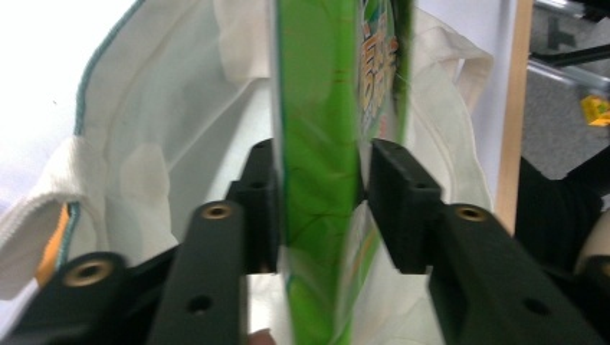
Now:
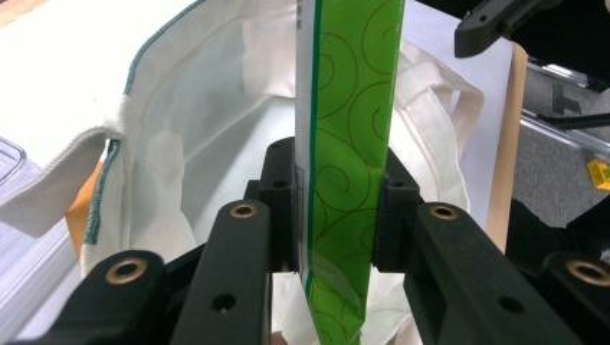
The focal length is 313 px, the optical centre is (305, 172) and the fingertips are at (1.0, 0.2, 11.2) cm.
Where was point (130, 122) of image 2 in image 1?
[89, 169]
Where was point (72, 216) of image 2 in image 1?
[43, 274]
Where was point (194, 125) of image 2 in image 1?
[174, 127]
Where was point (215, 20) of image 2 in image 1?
[179, 5]
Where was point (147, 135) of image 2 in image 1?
[118, 161]
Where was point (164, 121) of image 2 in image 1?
[136, 136]
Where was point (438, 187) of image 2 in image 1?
[451, 177]
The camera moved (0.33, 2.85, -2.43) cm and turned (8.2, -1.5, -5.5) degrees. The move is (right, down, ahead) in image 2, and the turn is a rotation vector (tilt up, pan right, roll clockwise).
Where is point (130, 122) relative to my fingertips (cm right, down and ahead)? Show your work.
Same point in image 1: (89, 169)
Lens distortion: small
Without the rotation = (89, 169) rotated by (-8.2, 1.5, 5.5) degrees = (99, 193)
Shift in y = 193 - 122 = 71 px
Pixels from centre = 193 - 172 = 21 px
Depth = (focal length * move down - pixels from centre * move ahead) / shift = (313 * 2.85 - 21 * (-2.43)) / 71 = (892.05 - (-51.03)) / 71 = 943.08 / 71 = 13.3 cm
Right of the camera = (x - centre x) * depth / focal length = (130 - 305) * 13.3 / 313 = -7.4 cm
Down from the camera = (y - centre y) * depth / focal length = (122 - 172) * 13.3 / 313 = -2.1 cm
From the fingertips = (right, down, depth) - fingertips = (-7.4, -2.1, 13.3) - (1.0, 0.2, 11.2) = (-8.4, -2.3, 2.1) cm
Is that point where the fingertips would close? no
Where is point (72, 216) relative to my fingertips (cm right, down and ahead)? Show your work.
Same point in image 1: (43, 274)
Lens distortion: small
Without the rotation = (43, 274) rotated by (-8.2, 1.5, 5.5) degrees = (32, 297)
Shift in y = 297 - 216 = 81 px
Pixels from centre = 297 - 172 = 125 px
Depth = (focal length * move down - pixels from centre * move ahead) / shift = (313 * 2.85 - 125 * (-2.43)) / 81 = (892.05 - (-303.75)) / 81 = 1195.8 / 81 = 14.8 cm
Right of the camera = (x - centre x) * depth / focal length = (72 - 305) * 14.8 / 313 = -11.0 cm
Down from the camera = (y - centre y) * depth / focal length = (216 - 172) * 14.8 / 313 = 2.1 cm
From the fingertips = (right, down, depth) - fingertips = (-11.0, 2.1, 14.8) - (1.0, 0.2, 11.2) = (-12.0, 1.9, 3.6) cm
Is that point where the fingertips would close? no
